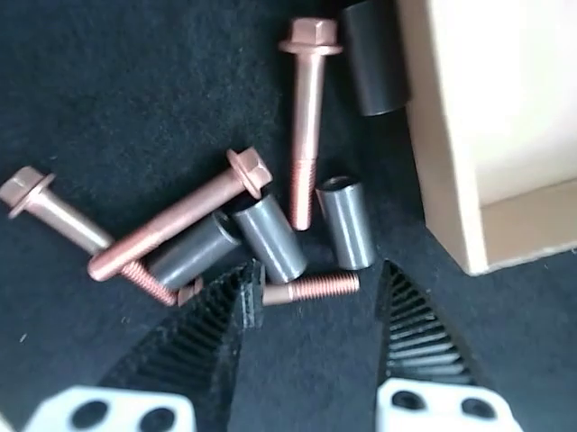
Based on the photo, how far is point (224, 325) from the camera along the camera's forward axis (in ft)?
0.339

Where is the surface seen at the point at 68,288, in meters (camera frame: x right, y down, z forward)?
(-0.093, 0.034, 0.178)

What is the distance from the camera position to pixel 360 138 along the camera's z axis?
0.543ft

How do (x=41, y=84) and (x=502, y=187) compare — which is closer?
(x=41, y=84)

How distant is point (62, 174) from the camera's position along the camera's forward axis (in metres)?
0.159

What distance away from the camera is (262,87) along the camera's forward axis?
0.155 metres

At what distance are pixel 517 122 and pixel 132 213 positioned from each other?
0.526 feet

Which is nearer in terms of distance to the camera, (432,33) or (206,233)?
(432,33)

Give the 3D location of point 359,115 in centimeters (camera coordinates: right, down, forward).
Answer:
(3.0, -3.7, 16.2)

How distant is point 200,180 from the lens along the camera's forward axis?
6.54 inches

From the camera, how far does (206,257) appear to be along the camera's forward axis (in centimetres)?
16.6

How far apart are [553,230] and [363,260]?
74 mm

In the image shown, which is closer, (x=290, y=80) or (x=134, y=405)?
(x=134, y=405)

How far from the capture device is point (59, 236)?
169 millimetres

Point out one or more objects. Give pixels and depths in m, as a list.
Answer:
- cardboard box (441, 135): 0.130 m
- short bolt (310, 286): 0.182 m
- sleeve (347, 222): 0.166 m
- long bolt (306, 117): 0.149 m

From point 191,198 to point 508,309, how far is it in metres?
0.165

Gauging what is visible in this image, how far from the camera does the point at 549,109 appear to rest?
0.165 meters

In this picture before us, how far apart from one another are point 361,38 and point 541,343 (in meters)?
0.189
